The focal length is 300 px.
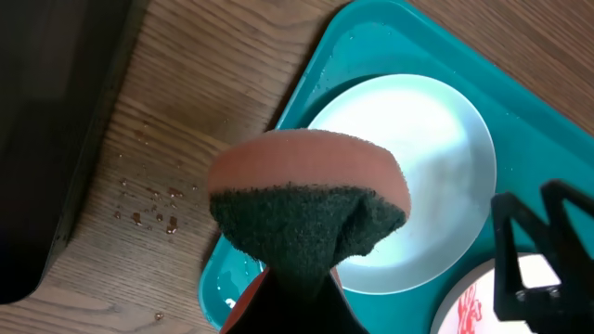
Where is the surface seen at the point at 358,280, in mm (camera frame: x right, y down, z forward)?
(56, 103, 274)

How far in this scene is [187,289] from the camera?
0.839 ft

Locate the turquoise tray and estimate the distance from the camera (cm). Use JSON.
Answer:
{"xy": [357, 38], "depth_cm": 23.8}

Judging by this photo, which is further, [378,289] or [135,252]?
[378,289]

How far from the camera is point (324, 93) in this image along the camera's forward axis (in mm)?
241

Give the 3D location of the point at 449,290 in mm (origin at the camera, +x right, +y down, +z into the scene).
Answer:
(156, 126, 307)

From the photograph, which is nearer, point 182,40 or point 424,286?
point 182,40

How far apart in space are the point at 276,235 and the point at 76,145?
0.213 metres

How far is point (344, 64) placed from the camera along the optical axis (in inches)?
9.45

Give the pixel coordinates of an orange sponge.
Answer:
[311,176]

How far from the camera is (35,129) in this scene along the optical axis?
206 millimetres

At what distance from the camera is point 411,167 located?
26.8 cm

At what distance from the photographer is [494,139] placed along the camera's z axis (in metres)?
0.282

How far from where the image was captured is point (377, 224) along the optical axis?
0.233 feet

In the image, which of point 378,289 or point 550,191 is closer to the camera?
point 550,191

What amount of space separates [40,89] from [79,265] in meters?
0.134

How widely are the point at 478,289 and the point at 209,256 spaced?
0.270 meters

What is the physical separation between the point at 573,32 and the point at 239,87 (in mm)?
308

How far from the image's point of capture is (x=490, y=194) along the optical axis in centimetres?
27.7
